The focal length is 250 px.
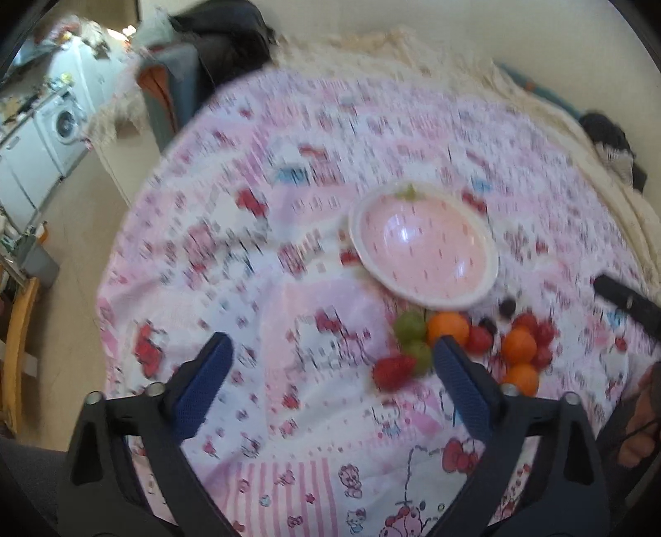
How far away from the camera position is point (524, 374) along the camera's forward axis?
6.93 inches

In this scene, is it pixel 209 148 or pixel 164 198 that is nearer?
pixel 164 198

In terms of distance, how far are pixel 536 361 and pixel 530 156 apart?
0.585 metres

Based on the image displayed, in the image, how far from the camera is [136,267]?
227mm

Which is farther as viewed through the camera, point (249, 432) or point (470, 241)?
point (470, 241)

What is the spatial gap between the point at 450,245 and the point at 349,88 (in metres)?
0.601

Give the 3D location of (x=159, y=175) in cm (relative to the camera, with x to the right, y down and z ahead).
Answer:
(-23.9, -12.4, 27.7)

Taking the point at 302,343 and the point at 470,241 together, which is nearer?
the point at 302,343

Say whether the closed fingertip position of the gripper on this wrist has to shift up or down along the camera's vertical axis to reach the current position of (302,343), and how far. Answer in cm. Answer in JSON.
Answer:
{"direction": "down", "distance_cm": 3.3}

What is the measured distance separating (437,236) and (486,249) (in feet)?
0.234

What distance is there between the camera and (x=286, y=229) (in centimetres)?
29.1

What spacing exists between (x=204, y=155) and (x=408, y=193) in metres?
0.301

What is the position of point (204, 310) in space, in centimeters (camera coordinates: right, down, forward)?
(-11.2, 3.9, 20.0)

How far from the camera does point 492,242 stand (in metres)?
0.292

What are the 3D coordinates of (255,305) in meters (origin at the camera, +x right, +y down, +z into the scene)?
(-0.070, 0.037, 0.222)

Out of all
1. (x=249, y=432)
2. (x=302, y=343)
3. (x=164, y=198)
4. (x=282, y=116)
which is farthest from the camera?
(x=282, y=116)

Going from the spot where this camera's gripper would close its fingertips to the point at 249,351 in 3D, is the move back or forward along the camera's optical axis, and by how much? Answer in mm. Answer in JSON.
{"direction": "forward", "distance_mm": 71}

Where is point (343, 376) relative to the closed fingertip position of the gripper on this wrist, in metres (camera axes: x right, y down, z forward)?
(0.010, 0.060, 0.072)

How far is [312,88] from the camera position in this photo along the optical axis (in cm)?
58.7

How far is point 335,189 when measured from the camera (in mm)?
324

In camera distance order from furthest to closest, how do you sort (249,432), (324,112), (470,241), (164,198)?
(324,112) > (470,241) > (164,198) > (249,432)

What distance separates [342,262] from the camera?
0.896 ft

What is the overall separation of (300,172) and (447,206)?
0.702 feet

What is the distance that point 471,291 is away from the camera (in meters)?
0.258

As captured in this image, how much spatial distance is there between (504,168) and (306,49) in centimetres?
110.4

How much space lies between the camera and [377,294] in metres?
0.252

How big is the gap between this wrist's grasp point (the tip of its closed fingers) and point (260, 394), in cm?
10.9
